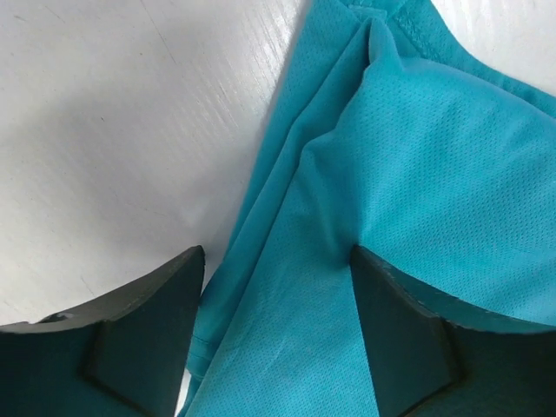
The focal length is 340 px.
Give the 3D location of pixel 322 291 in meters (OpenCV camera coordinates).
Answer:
(0.018, 0.033, 0.144)

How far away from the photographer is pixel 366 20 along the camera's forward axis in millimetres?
116

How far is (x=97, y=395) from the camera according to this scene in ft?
0.218

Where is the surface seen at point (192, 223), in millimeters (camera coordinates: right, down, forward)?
(-37, 4, 143)

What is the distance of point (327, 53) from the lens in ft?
0.391

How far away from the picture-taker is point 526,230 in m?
0.144

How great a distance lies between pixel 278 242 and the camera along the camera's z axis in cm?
13.3

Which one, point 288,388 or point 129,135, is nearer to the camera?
point 129,135

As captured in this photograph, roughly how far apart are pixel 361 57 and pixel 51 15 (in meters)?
0.102

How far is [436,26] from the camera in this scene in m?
0.122

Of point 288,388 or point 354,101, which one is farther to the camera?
point 288,388

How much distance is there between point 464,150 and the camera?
129 millimetres

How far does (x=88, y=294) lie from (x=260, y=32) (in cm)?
13.0

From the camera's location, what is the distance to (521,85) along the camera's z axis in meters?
0.134

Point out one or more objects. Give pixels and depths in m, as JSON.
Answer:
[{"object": "teal cloth", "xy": [417, 165], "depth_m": 0.128}]

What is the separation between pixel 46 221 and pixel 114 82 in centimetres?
6.2

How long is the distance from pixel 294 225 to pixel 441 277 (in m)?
0.071

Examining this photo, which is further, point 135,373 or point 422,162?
point 422,162
